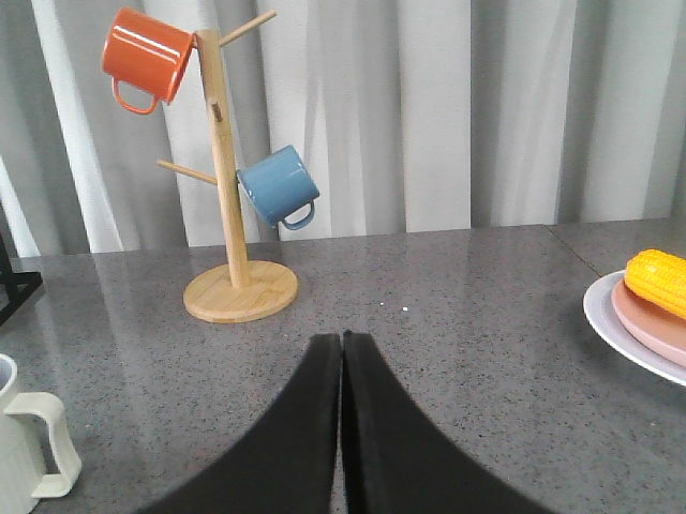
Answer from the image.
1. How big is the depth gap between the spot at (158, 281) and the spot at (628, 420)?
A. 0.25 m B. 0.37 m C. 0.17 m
A
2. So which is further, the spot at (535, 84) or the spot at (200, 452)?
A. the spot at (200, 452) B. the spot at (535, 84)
B
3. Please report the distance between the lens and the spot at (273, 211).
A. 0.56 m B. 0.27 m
A
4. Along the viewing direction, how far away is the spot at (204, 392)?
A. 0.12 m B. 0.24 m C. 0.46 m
C
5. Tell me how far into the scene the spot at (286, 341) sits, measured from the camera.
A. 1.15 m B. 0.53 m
B
